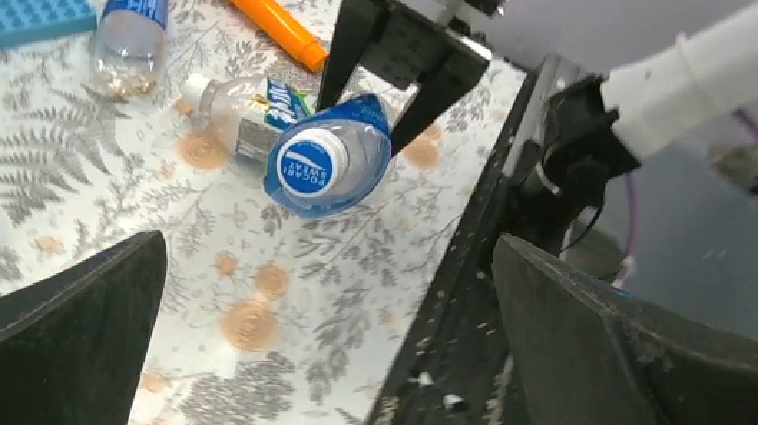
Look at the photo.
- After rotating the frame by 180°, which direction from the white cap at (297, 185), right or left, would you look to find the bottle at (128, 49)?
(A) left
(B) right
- B
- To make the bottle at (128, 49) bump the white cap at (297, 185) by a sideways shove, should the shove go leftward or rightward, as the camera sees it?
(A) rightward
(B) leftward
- A
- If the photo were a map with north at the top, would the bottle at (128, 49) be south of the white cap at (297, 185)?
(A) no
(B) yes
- A
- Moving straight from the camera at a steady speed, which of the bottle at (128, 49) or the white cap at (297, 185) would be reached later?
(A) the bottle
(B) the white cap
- A
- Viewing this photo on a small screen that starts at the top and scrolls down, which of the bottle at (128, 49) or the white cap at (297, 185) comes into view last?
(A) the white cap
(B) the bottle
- A
